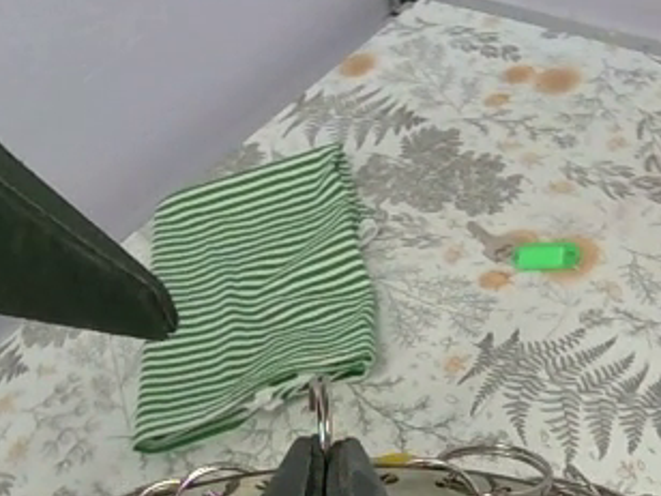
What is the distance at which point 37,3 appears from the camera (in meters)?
0.752

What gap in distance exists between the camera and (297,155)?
0.773 m

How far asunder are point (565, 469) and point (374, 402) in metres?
0.141

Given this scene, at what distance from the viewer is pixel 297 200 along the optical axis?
0.738m

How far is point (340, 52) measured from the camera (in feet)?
3.255

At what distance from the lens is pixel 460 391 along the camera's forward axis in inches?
22.21

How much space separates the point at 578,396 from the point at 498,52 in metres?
0.410

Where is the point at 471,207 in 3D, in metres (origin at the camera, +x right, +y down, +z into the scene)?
(0.114, -0.032, 0.692)

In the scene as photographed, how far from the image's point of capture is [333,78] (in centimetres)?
88.9

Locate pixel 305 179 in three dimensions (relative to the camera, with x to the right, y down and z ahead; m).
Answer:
(-0.022, -0.059, 0.752)

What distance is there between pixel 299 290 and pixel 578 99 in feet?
0.988

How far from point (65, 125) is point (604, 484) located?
0.578 m

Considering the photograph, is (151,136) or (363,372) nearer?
(363,372)

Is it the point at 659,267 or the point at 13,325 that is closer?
the point at 659,267

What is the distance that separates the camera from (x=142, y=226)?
0.815m

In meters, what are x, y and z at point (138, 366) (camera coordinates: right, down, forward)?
(-0.156, 0.096, 0.678)

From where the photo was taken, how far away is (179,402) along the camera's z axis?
615mm

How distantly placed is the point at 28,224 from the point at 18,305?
0.086ft

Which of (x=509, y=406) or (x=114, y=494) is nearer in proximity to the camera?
(x=509, y=406)

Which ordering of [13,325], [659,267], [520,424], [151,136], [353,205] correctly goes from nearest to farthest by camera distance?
[520,424] → [659,267] → [353,205] → [13,325] → [151,136]

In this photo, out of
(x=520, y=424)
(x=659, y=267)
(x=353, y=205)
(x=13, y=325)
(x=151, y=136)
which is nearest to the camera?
(x=520, y=424)

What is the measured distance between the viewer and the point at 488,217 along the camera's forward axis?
67.7cm

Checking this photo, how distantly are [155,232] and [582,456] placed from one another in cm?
43.7
